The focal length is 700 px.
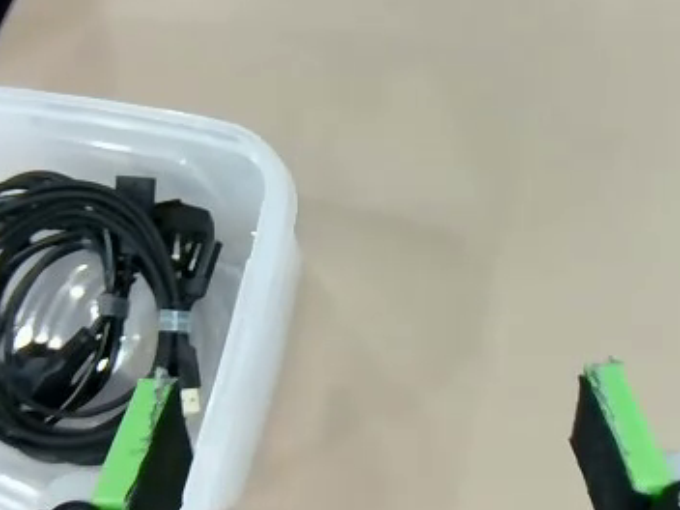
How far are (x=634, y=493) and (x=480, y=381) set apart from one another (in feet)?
0.932

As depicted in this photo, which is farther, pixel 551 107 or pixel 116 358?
pixel 551 107

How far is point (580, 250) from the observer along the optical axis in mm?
387

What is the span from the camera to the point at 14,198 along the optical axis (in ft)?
1.314

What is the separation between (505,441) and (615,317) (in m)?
0.093

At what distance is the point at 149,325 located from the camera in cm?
40.9

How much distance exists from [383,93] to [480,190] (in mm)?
91

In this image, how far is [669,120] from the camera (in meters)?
0.397

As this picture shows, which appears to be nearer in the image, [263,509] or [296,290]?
[263,509]

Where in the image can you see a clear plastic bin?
(254, 304)

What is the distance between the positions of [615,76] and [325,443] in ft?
0.942

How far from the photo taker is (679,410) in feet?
1.150

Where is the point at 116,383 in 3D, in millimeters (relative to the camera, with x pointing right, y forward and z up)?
(-135, 404, -78)

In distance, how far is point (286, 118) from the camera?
1.469 feet

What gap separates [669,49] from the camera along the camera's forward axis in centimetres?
41.0

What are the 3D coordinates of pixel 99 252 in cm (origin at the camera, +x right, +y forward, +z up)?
(-14.1, 39.5, 0.1)

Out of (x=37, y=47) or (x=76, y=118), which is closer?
(x=76, y=118)

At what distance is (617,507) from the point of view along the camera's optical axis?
10.6cm
